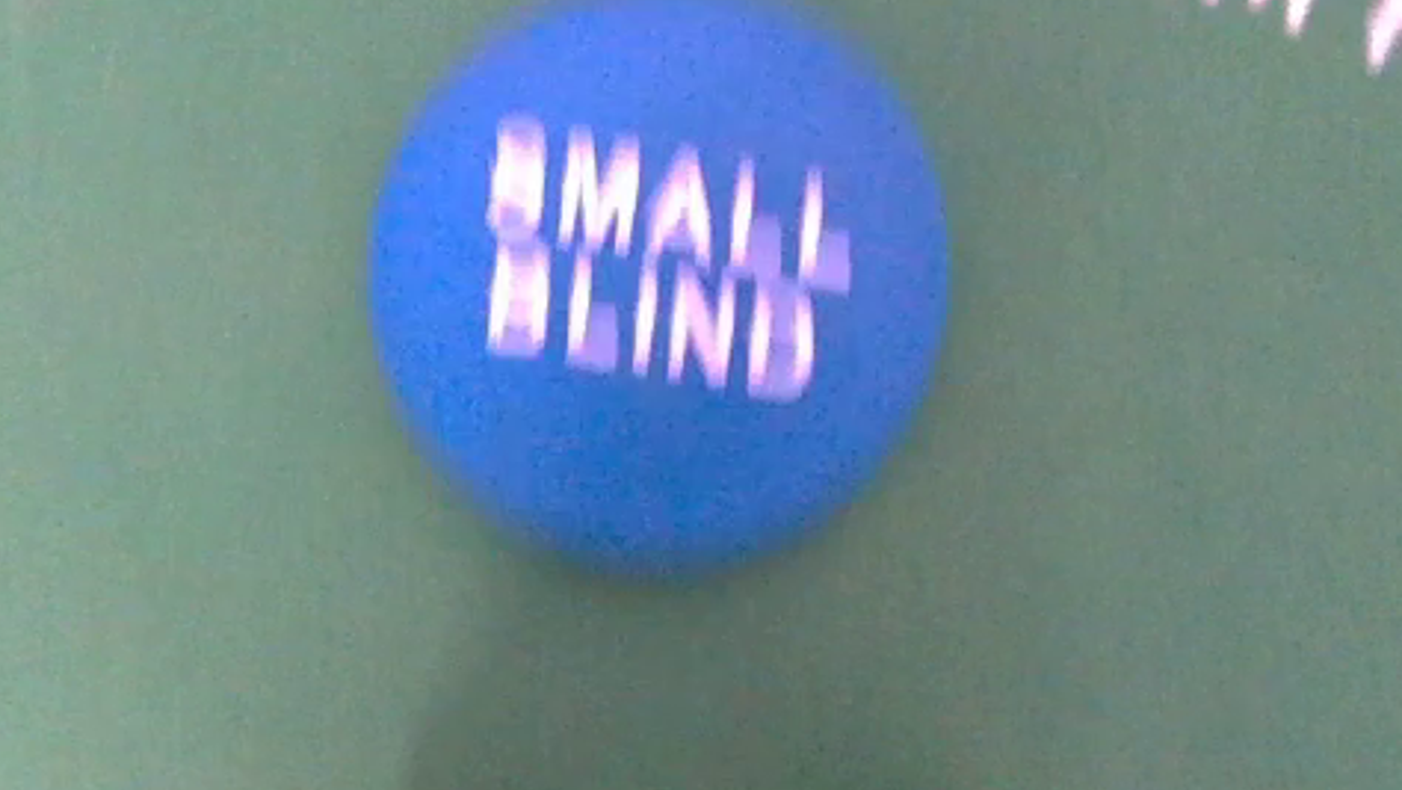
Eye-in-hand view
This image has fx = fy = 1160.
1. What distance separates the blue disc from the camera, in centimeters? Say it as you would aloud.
Ten centimetres.
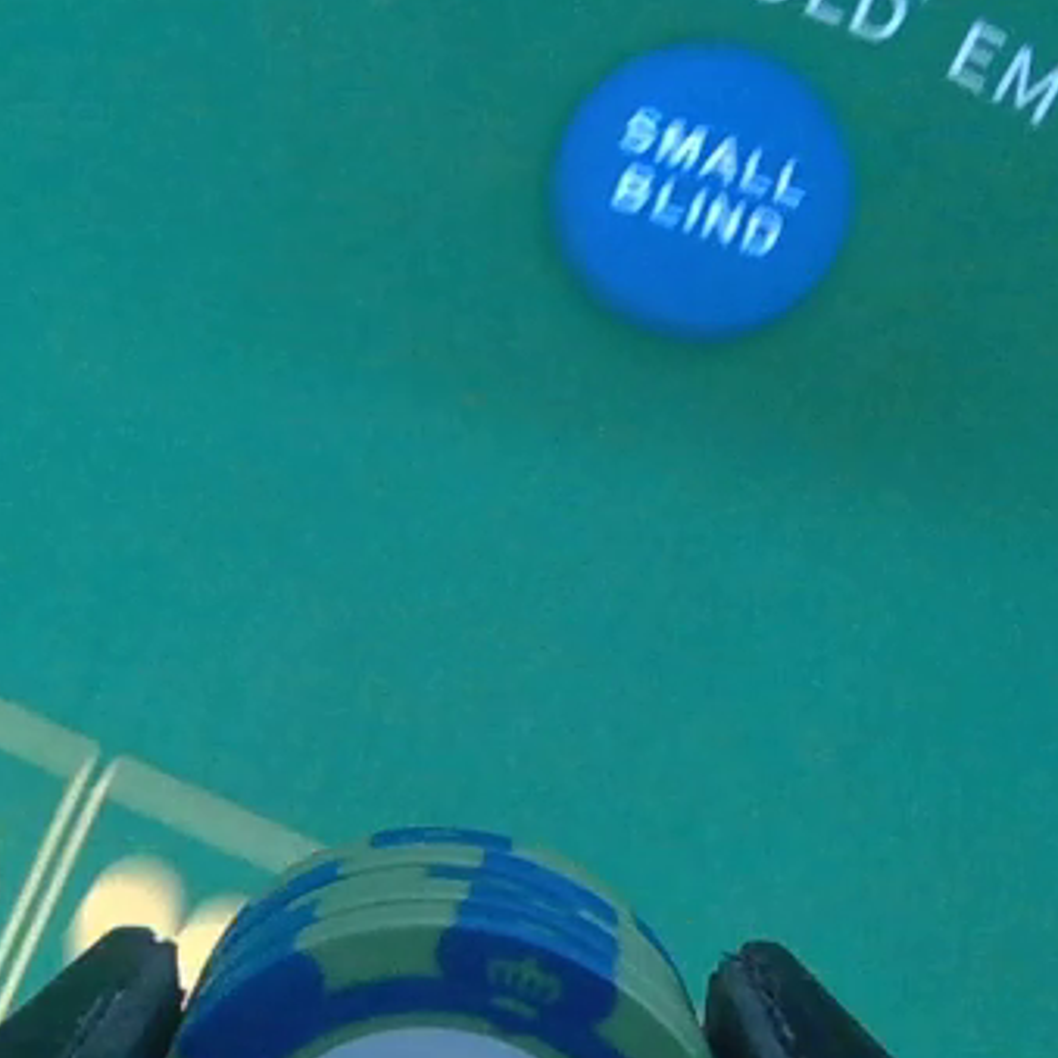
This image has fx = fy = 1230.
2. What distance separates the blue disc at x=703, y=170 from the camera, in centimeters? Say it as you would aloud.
Twenty centimetres.
